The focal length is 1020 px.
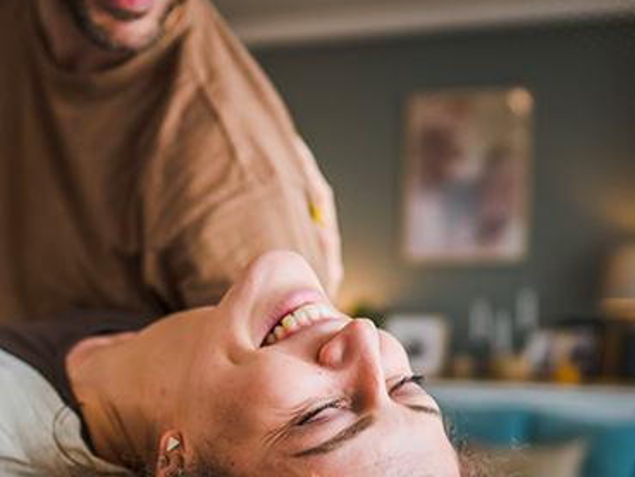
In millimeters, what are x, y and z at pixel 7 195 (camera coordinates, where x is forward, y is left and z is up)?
(987, 307, 42)

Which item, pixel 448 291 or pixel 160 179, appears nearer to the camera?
pixel 160 179

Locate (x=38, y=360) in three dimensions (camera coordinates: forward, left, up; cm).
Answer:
(79, 22, -10)

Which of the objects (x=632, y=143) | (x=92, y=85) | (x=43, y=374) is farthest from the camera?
(x=632, y=143)

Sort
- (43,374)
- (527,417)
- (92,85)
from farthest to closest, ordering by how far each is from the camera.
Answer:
(527,417), (92,85), (43,374)

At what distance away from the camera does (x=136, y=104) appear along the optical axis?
0.92 m

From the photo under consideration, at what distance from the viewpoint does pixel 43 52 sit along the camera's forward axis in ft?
3.15

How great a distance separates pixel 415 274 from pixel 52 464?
14.9ft

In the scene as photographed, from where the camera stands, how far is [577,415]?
378 cm

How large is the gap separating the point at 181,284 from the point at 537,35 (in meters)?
4.44

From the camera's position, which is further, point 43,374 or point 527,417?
point 527,417

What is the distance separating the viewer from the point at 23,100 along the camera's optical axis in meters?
0.98

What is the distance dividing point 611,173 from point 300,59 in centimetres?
160

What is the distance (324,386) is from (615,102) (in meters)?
4.47

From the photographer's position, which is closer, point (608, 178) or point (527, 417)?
point (527, 417)

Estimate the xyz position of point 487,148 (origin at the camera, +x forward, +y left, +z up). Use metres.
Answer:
(5.11, -0.83, 0.44)

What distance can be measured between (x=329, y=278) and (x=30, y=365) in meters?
0.28

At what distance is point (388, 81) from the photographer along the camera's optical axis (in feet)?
17.0

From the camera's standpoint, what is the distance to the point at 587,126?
16.1 ft

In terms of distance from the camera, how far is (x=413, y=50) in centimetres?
518

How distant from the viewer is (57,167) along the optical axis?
0.96 m

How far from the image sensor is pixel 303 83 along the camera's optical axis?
5.23m

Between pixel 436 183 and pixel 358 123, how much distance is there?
49 centimetres
